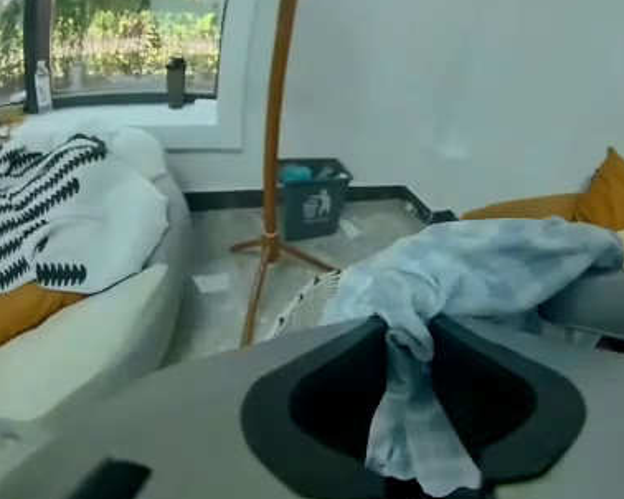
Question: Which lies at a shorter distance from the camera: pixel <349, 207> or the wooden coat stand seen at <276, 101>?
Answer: the wooden coat stand seen at <276, 101>

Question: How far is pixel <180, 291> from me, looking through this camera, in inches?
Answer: 24.7 inches

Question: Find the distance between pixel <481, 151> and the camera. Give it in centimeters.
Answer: 82.6 centimeters

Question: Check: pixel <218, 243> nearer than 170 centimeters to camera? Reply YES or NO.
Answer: YES

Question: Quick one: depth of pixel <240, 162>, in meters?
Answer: 0.958 meters

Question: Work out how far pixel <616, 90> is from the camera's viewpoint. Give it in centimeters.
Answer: 26.4 centimeters

